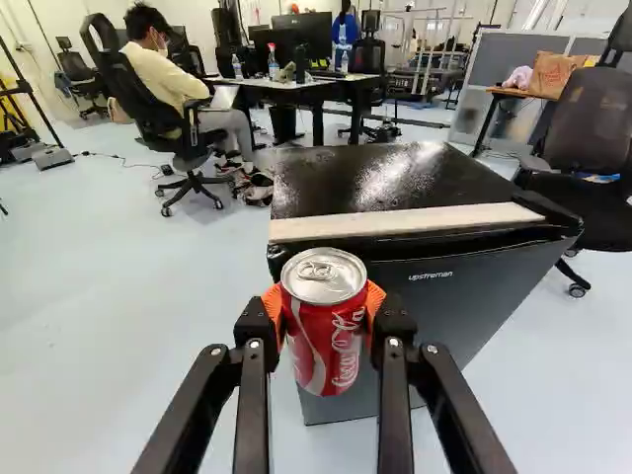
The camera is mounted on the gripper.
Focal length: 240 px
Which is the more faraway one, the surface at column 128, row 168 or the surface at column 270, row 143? the surface at column 270, row 143
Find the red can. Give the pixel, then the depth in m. column 321, row 341, 0.16 m
